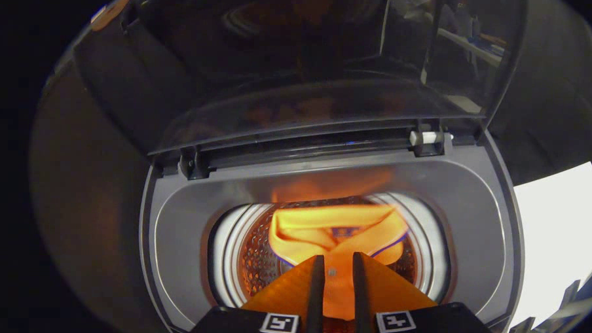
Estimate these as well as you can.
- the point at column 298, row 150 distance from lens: 18.7 cm
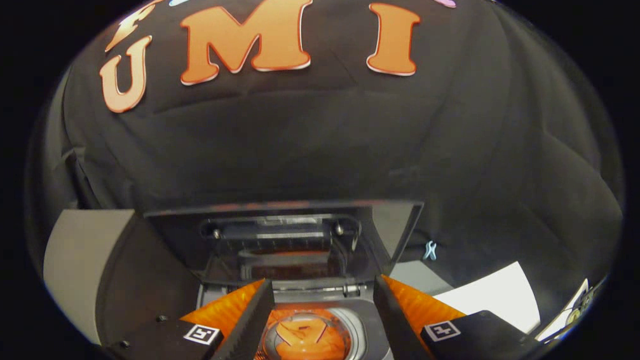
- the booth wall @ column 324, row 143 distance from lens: 65.8 cm
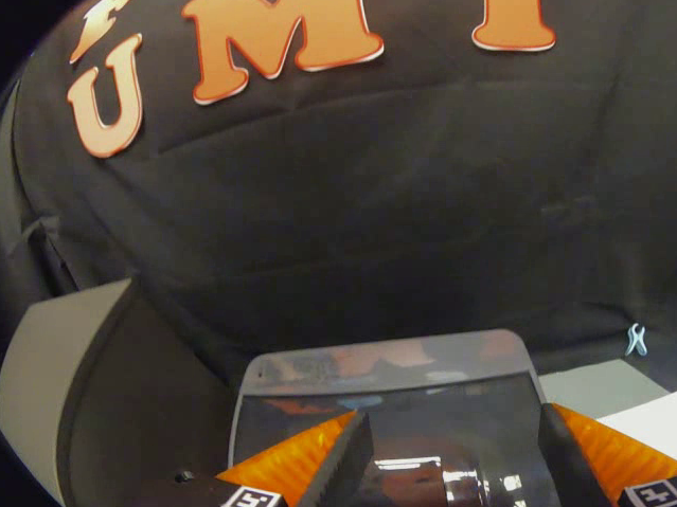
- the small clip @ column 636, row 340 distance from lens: 88.3 cm
